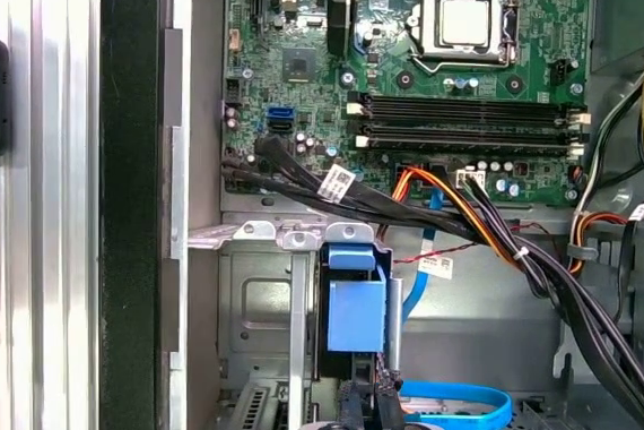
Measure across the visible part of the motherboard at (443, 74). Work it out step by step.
Actual span ≈ 24.3 cm
Edges: (225, 71), (585, 77)
Span in pixels = √((585 - 225)² + (77 - 71)²) = 360 px
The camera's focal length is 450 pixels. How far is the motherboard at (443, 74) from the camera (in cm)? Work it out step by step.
Distance = focal length × actual span / span in pixels = 450 × 24.3 / 360 = 30.4 cm
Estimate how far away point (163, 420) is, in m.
0.151
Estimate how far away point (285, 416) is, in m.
0.277
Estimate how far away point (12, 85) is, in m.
0.307
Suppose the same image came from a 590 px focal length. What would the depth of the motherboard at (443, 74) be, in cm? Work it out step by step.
Distance = focal length × actual span / span in pixels = 590 × 24.3 / 360 = 39.8 cm
